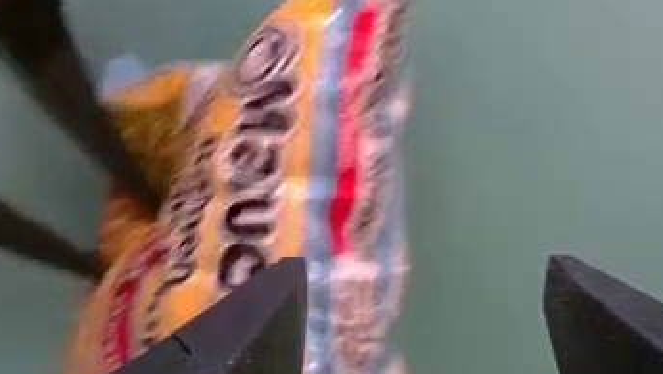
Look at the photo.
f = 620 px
(1) I need the depth offset of point [566, 23] relative to point [276, 211], please. (in inches)
Solution: roughly 1.6 in
